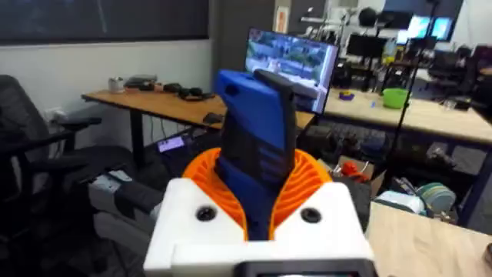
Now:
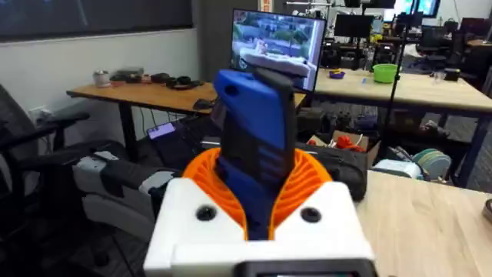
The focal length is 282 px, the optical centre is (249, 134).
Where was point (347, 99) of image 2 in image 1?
[355, 122]
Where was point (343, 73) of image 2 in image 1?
[352, 95]
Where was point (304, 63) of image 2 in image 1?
[315, 86]
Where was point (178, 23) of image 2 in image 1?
[194, 34]
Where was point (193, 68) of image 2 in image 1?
[205, 81]
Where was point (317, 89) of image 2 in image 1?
[326, 110]
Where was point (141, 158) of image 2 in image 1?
[147, 164]
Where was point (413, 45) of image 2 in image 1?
[425, 70]
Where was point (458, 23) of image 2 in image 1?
[472, 50]
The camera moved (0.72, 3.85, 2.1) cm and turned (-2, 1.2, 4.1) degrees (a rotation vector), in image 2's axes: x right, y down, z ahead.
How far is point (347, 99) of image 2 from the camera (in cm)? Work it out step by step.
In image 1: (355, 122)
Lens distortion: small
Corrected for the turn = (355, 122) rotated by (2, -1.2, -4.1) degrees = (347, 105)
Parallax in y = 105 - 99 = 6 px, too small to triangulate
Depth by eye ≈ 203.4 cm
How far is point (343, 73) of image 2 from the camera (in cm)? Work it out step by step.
In image 1: (352, 95)
Lens distortion: small
Corrected for the turn = (352, 95) rotated by (2, -1.2, -4.1) degrees = (343, 78)
Parallax in y = 78 - 73 = 5 px, too small to triangulate
Depth by eye ≈ 248.9 cm
